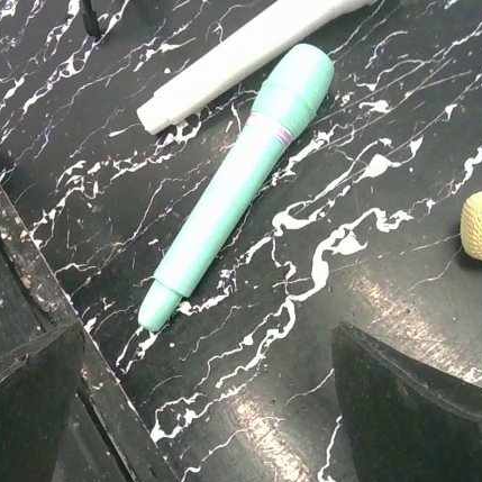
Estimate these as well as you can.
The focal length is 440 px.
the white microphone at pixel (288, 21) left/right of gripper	Right
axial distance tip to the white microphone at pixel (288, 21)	0.284 metres
